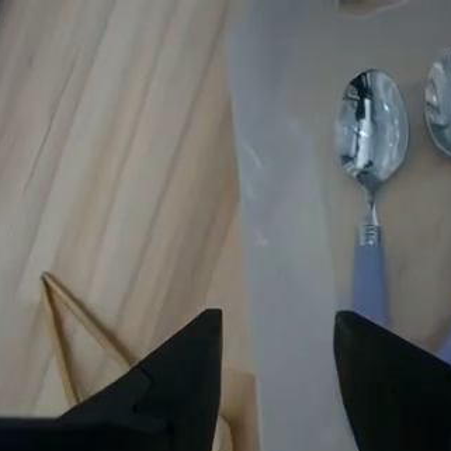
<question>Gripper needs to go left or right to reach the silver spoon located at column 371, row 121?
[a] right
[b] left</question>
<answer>[a]</answer>
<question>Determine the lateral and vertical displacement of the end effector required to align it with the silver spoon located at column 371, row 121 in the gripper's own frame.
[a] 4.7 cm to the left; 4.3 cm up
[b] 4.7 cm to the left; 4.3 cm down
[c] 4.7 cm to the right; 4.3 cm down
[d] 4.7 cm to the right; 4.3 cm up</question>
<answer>[d]</answer>
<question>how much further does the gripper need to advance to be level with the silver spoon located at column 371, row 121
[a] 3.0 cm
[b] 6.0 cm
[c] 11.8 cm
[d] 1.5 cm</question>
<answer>[c]</answer>
